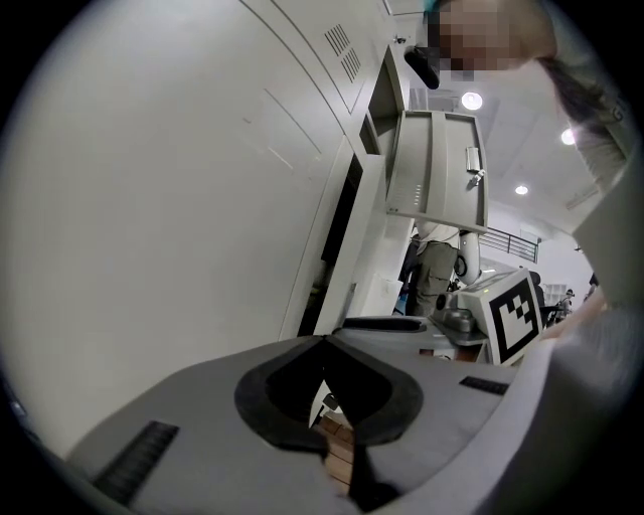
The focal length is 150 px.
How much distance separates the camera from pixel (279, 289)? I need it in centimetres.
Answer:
11.8 centimetres
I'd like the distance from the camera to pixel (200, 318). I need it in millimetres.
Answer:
69 millimetres
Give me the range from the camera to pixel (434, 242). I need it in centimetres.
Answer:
93.6 centimetres
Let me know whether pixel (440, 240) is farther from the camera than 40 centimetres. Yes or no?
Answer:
yes
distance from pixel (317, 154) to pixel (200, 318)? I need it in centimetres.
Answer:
14.2 centimetres
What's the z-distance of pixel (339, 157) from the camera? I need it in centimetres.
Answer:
13.8 centimetres
